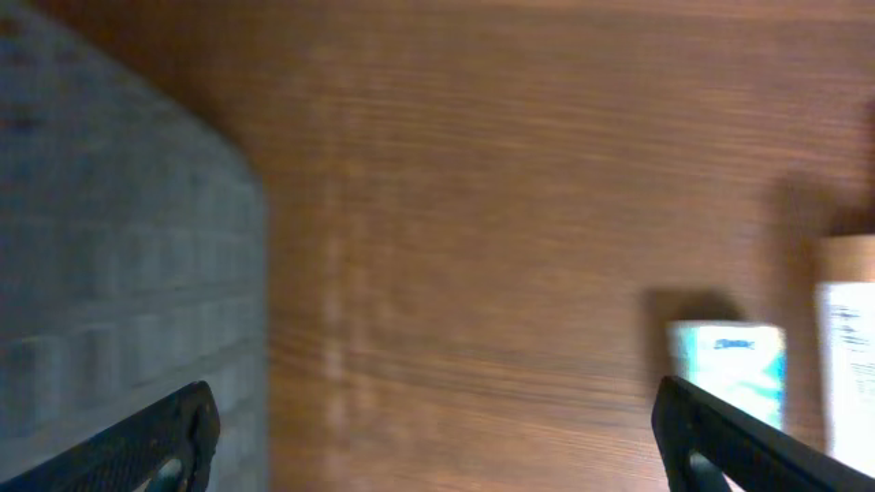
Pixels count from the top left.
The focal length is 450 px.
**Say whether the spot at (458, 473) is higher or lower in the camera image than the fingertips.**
lower

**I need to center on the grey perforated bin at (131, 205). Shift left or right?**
left

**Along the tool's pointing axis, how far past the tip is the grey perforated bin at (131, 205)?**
~11.3 cm

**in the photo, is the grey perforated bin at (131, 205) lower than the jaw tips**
no

